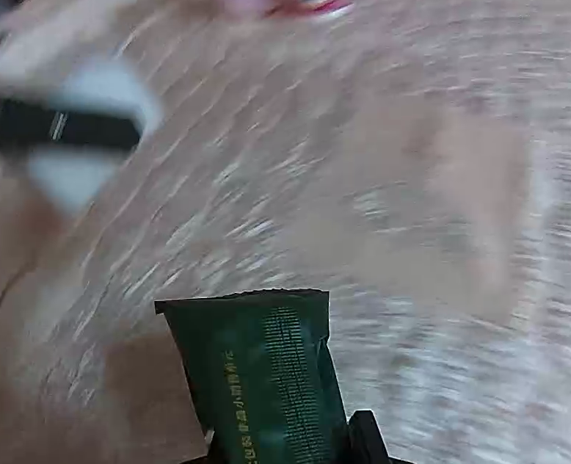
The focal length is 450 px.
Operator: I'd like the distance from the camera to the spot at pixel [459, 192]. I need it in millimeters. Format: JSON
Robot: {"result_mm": 198}
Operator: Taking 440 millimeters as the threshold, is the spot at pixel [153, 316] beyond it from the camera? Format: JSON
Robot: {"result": false}
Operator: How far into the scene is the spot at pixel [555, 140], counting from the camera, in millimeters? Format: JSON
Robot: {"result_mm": 215}
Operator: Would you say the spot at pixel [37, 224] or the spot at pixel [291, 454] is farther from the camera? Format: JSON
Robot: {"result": "spot at pixel [37, 224]"}
